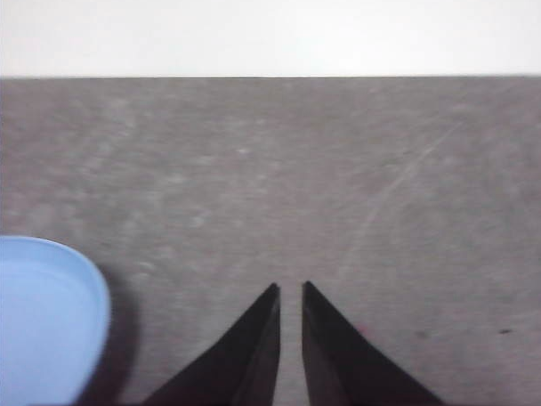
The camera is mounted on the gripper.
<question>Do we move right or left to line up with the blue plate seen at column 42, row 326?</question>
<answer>left</answer>
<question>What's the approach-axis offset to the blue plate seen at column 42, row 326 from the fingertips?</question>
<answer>0.102 metres</answer>
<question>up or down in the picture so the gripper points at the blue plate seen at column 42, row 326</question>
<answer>down</answer>
